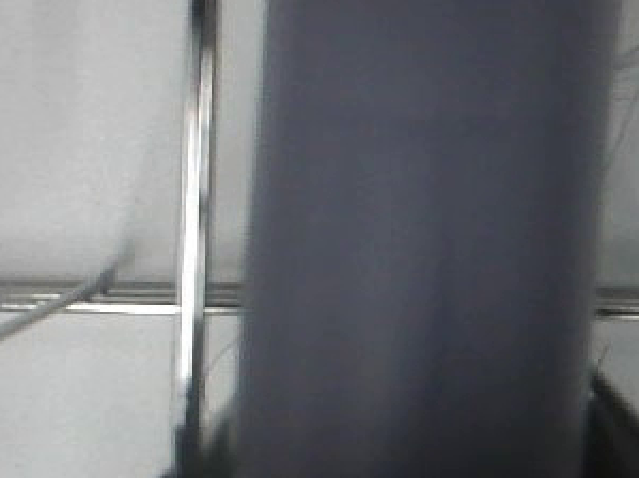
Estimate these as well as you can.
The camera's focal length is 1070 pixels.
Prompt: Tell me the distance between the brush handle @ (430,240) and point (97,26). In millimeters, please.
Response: 119

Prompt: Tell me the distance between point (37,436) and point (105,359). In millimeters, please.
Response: 19

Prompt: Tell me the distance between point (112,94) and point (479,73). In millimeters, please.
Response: 117

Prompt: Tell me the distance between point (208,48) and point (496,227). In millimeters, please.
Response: 109

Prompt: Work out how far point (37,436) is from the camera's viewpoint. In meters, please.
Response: 0.20

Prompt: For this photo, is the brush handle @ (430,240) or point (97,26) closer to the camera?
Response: brush handle @ (430,240)

